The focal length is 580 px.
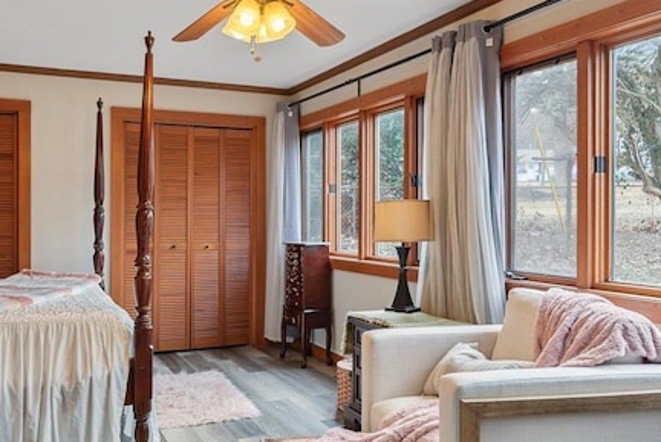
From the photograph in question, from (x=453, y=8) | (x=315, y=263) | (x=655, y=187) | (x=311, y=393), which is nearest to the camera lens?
(x=655, y=187)

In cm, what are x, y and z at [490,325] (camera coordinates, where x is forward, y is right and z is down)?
(308, 81, 53)

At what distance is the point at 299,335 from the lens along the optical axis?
5.15 metres

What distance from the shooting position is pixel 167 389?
413 cm

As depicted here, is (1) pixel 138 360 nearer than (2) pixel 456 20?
Yes

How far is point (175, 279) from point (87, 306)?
90.0 inches

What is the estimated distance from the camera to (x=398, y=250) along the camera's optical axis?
3.67 meters

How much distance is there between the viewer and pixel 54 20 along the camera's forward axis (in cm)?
352

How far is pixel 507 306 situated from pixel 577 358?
2.32ft

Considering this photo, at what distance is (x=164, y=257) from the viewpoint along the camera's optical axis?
5233mm

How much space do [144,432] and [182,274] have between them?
8.15 feet

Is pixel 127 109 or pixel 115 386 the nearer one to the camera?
pixel 115 386

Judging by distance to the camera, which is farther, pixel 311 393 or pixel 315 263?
pixel 315 263

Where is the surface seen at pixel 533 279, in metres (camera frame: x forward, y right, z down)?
(3.20, 1.06, 0.31)

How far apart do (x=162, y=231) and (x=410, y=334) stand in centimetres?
322

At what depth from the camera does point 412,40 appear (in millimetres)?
3963

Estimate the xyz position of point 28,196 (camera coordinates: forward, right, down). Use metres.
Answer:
(4.68, -2.55, -0.21)

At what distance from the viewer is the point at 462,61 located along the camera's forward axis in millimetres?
3324

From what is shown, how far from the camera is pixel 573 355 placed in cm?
221

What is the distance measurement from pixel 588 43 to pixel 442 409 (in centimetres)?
192

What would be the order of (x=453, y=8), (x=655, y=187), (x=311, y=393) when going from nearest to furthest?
1. (x=655, y=187)
2. (x=453, y=8)
3. (x=311, y=393)

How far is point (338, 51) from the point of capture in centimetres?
443

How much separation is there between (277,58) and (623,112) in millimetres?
2591
